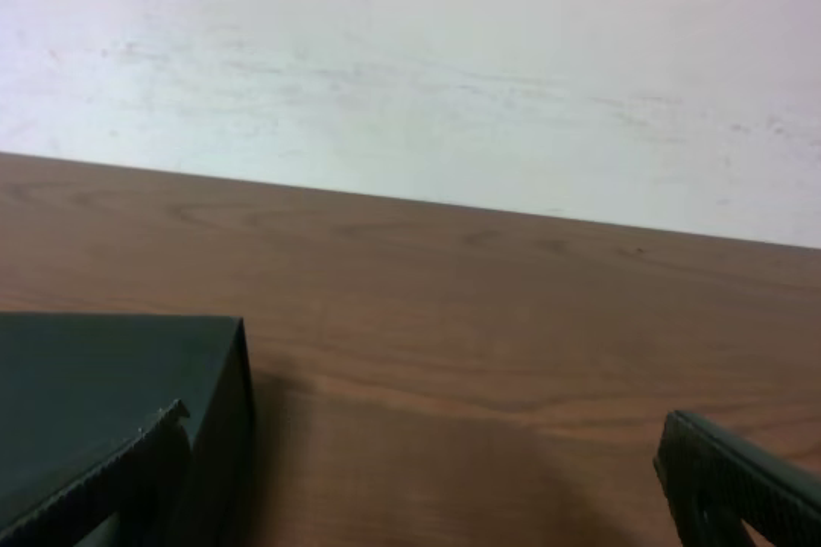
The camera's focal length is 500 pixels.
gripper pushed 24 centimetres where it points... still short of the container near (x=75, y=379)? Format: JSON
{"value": false}
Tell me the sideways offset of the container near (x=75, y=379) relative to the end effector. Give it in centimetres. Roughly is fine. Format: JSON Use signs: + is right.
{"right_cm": -15}
